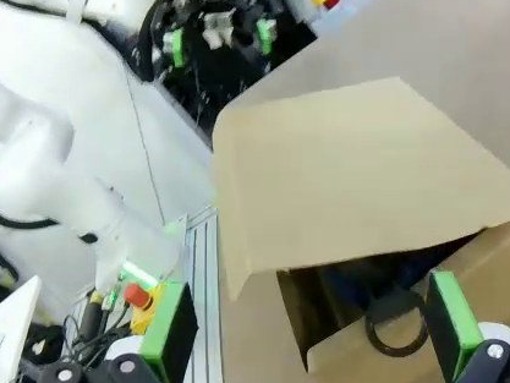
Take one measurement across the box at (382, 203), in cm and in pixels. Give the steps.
Actual size: about 19.0 cm
Edges: (285, 306), (456, 126)
Size in pixels = sqrt((456 - 285)^2 + (306 - 126)^2) = 248 px
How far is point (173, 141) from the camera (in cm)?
191.3
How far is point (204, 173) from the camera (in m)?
2.012
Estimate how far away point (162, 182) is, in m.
1.830
